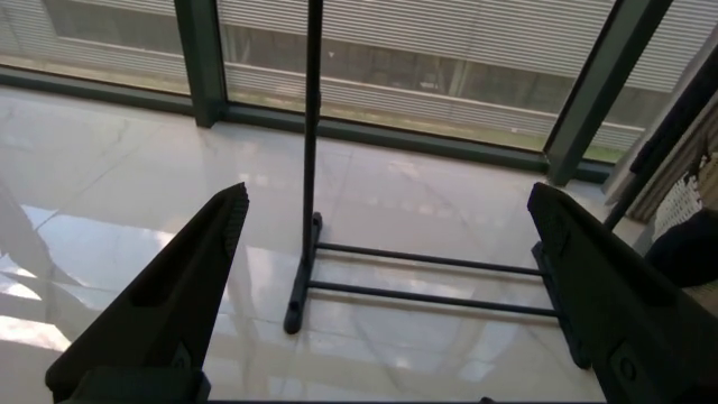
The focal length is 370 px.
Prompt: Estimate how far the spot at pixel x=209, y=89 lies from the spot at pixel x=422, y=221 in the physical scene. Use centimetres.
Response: 92.7 cm.

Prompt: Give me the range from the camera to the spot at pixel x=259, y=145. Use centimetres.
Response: 136.0 cm.

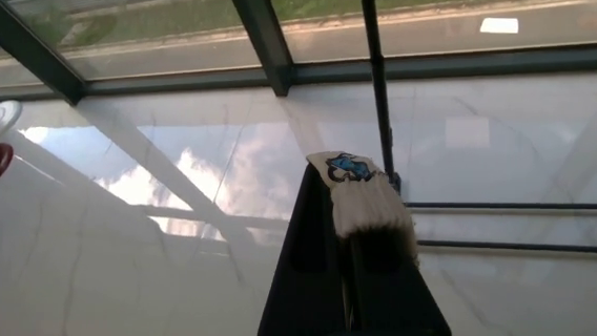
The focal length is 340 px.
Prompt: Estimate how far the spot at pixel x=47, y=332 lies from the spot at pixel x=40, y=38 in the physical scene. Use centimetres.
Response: 129.5 cm.

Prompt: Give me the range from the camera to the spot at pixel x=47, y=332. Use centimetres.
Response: 126.5 cm.

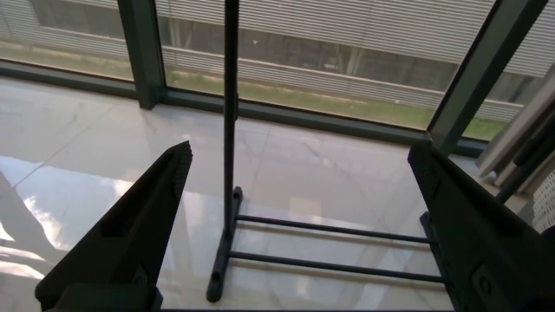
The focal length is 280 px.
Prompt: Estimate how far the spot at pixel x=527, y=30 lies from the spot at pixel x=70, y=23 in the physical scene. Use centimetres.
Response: 175.6 cm.

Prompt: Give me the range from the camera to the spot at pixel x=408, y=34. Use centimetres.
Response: 114.5 cm.

